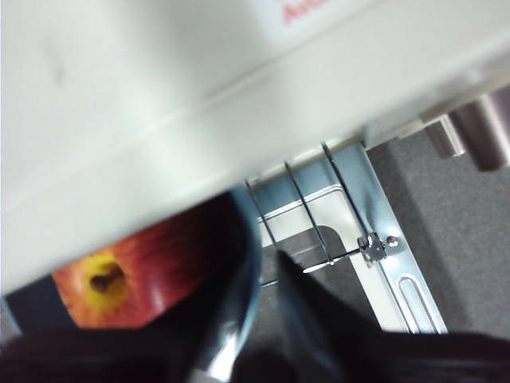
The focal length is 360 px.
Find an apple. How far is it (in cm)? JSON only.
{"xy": [123, 285], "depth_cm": 14.0}
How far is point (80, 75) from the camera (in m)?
0.061
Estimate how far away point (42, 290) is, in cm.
16.0
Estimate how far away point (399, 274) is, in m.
0.208
